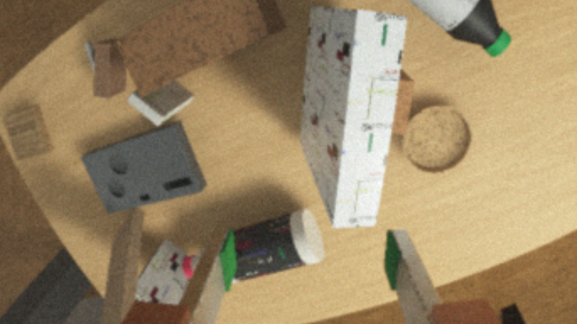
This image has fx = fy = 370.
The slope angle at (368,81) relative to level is 14 degrees.
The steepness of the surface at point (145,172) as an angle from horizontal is 0 degrees.
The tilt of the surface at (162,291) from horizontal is 90 degrees.
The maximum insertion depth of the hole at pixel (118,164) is 7 millimeters.
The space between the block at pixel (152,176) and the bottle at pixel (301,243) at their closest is 58 millimeters.
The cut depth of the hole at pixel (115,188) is 8 millimeters.
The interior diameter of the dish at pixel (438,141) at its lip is 75 millimeters.
